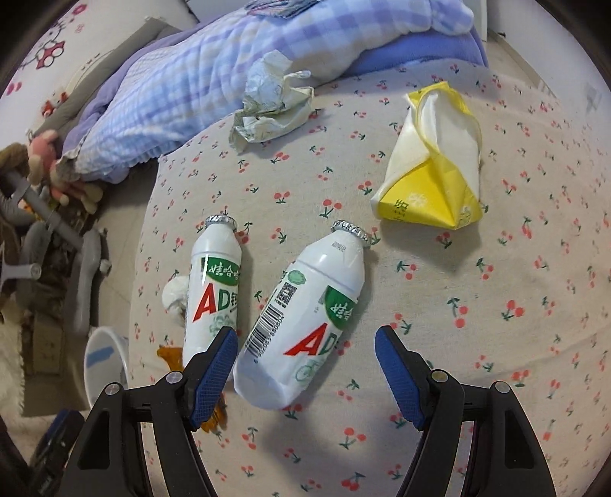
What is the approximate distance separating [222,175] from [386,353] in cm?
21.6

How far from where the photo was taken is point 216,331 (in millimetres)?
132

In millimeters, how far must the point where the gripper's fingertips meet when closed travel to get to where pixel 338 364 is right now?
27

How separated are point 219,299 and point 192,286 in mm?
22

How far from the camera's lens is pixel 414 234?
0.459 feet

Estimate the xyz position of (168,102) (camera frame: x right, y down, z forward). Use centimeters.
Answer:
(-27.3, -32.7, 31.4)

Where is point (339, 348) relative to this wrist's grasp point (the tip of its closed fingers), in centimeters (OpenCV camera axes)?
(1.8, 1.1, 0.5)

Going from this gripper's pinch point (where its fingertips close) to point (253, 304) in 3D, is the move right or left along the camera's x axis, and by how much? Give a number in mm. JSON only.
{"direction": "left", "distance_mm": 39}

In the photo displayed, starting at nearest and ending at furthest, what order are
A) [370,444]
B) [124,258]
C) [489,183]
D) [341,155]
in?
[370,444] → [489,183] → [341,155] → [124,258]

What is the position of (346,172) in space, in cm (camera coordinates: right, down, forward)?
(3.0, -7.5, 17.1)

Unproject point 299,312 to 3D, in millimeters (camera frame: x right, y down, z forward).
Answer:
(-4, 22, 117)

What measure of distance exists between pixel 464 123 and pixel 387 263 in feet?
0.377

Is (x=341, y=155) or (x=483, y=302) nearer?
(x=483, y=302)

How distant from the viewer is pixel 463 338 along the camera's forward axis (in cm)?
11.2

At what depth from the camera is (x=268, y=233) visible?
175mm

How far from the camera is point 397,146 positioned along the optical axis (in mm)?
160

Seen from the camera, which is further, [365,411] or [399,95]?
[399,95]

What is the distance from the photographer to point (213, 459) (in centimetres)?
13.2

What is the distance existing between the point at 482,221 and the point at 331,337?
0.127 m

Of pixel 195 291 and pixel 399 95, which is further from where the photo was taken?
pixel 399 95

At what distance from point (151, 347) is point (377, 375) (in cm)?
20.7

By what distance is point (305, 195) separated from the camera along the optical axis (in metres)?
0.176

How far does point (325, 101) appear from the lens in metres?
0.205

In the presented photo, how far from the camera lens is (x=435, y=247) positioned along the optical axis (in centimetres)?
13.3

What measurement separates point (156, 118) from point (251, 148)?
359 mm

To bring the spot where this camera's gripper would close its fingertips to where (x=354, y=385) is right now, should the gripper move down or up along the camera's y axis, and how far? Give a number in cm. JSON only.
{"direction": "down", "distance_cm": 3.1}

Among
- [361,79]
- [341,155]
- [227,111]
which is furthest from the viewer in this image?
[227,111]
